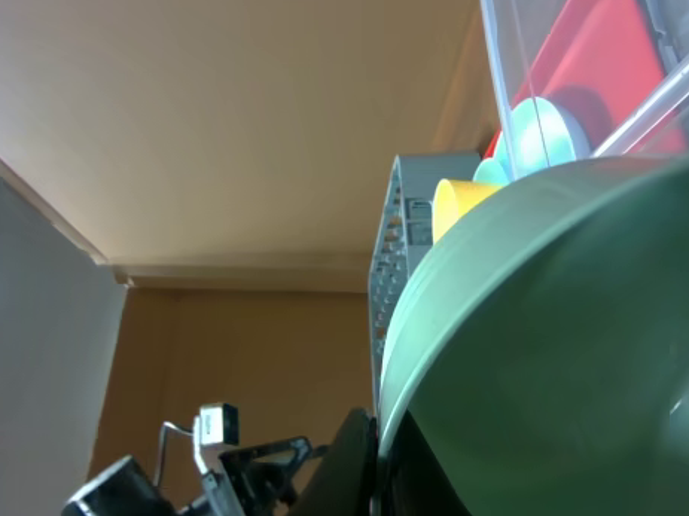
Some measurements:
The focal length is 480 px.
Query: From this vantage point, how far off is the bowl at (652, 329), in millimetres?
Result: 126 millimetres
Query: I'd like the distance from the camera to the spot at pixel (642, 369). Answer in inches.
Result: 5 inches
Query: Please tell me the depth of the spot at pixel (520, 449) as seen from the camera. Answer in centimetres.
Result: 14 centimetres
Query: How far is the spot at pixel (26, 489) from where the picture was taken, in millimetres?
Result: 1431 millimetres
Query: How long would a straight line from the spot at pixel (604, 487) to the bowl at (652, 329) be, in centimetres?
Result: 5 centimetres
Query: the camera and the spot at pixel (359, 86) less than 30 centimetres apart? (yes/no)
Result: no
